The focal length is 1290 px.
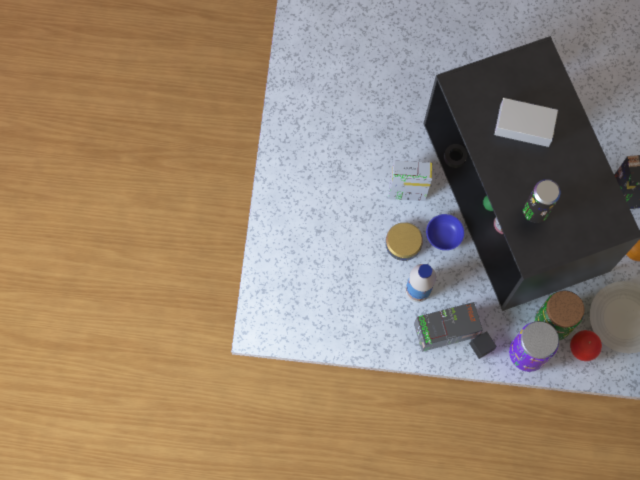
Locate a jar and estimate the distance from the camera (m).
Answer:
(534, 346), 2.769 m

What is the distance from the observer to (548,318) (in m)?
2.813

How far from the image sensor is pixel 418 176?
2865 millimetres

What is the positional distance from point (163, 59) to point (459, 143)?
122.8 centimetres

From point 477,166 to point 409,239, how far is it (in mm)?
295

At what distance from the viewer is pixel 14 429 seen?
359.8cm

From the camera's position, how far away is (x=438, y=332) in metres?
2.851

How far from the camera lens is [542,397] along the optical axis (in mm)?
3652

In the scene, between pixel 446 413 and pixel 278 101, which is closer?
pixel 278 101

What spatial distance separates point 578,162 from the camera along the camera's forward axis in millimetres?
2744

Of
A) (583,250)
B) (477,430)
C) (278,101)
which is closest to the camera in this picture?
(583,250)

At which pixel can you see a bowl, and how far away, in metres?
[445,232], 2.991 metres

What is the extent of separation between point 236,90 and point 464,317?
1.337 m

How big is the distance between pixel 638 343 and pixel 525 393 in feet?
2.548

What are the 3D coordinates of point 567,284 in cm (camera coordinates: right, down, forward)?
(56.0, 10.1, 292.5)

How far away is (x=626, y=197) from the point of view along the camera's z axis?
9.608 feet

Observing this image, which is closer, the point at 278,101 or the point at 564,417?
the point at 278,101

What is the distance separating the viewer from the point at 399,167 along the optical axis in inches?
113.00

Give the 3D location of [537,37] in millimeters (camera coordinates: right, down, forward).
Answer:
(528, -492, 3139)
